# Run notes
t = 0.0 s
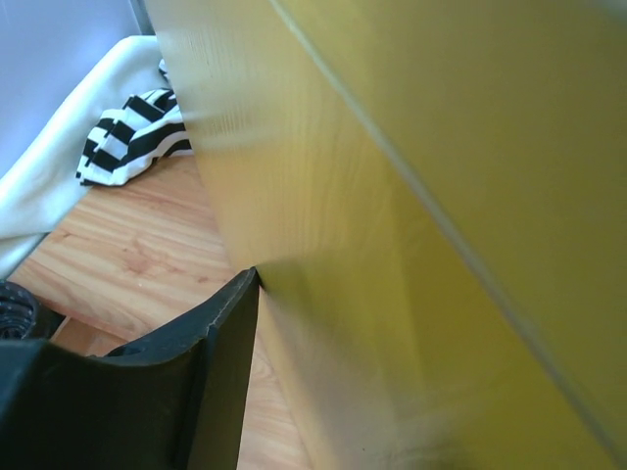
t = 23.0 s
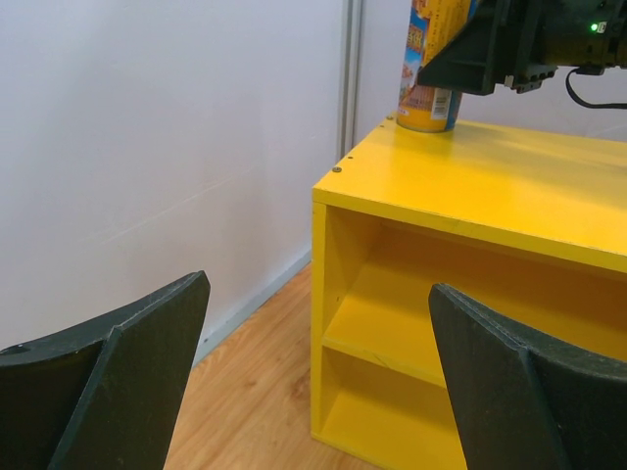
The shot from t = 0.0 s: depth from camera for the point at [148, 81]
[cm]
48.6 centimetres.

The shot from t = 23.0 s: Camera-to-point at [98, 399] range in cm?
7.8 centimetres.

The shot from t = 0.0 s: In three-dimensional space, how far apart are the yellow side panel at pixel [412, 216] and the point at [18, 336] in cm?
37.9 centimetres.

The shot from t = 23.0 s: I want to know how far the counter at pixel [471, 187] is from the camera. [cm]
29.5 centimetres.

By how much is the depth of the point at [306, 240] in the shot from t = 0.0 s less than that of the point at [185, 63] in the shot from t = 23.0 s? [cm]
33.6 centimetres.

